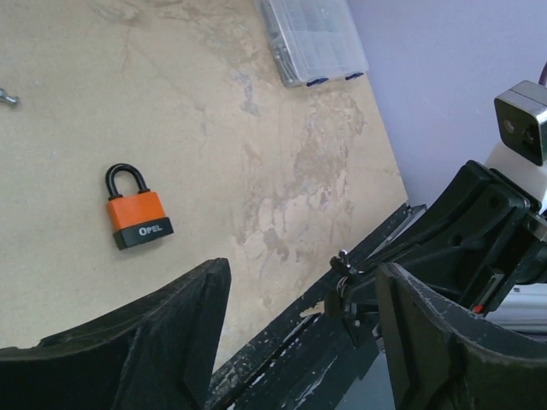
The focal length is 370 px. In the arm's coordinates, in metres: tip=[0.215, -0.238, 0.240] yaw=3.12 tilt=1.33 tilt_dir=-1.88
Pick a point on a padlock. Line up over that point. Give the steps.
Padlock: at (141, 222)
Going straight down, the gripper lands at: (91, 303)
Error right in the image: about 0.018 m
Error up in the image: about 0.067 m
Image right, in the arm's axes = (cos(yaw), sin(yaw)) = (cos(3.12), sin(3.12)) = (-1.000, 0.022)
Image up, in the arm's axes = (-sin(yaw), cos(yaw)) = (-0.022, -1.000)
Move = error right * image right + error up * image up = 0.018 * (-1.000, 0.022) + 0.067 * (-0.022, -1.000) = (-0.019, -0.067) m
New position = tip + move = (0.215, -0.238) + (-0.019, -0.067) = (0.196, -0.305) m
Length of the move = sqrt((-0.019)^2 + (-0.067)^2) = 0.070 m
Lined up already (within 0.02 m)? 0.070 >= 0.02, so no
